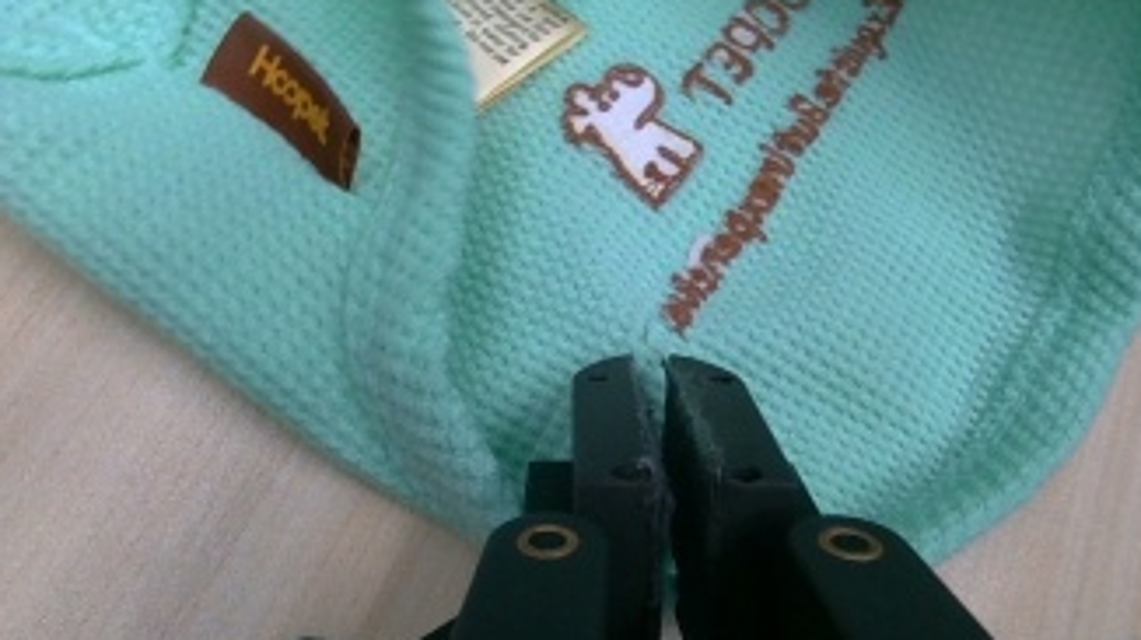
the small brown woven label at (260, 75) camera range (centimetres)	10.1
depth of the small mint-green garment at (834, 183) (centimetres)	12.1
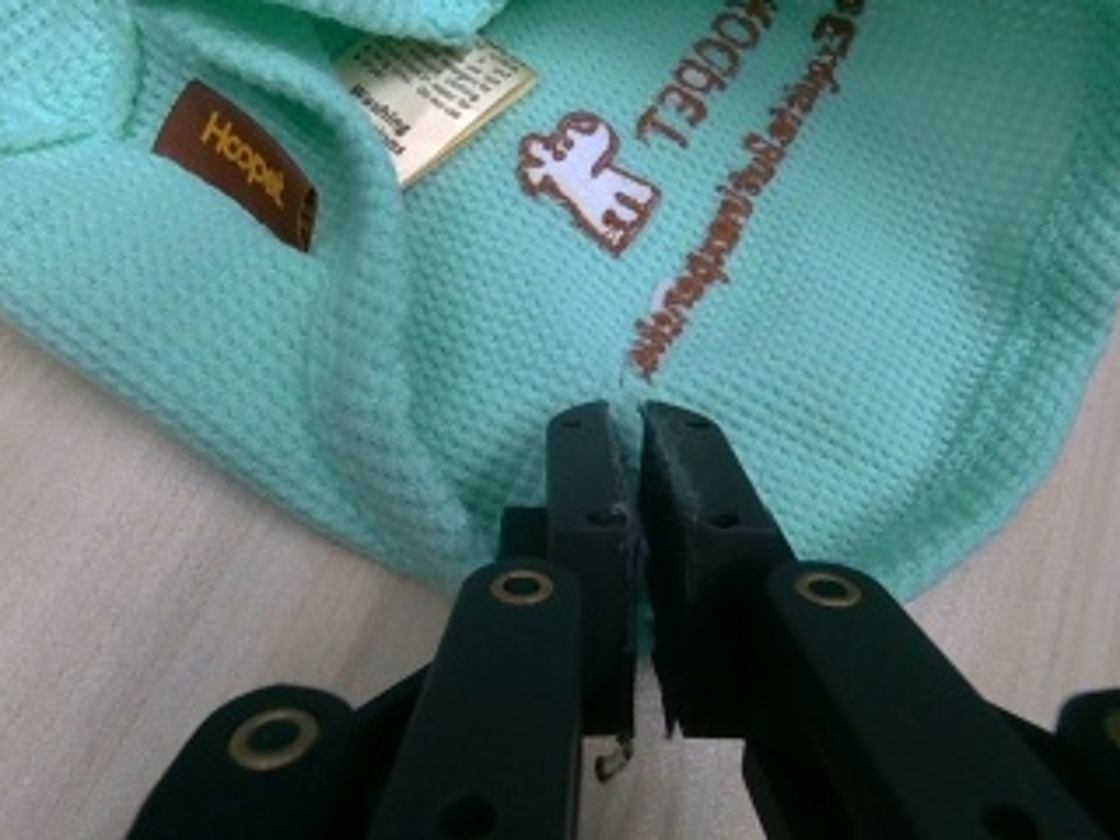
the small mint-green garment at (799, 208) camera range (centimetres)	12.1
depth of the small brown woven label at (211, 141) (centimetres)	9.9
